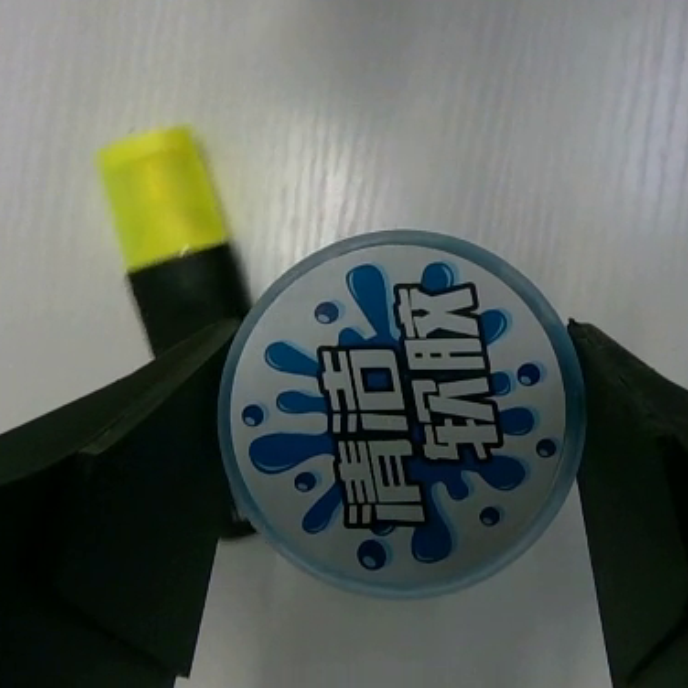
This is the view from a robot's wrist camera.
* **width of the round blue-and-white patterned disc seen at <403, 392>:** 6.1 cm.
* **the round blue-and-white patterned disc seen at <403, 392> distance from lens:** 12.0 cm.
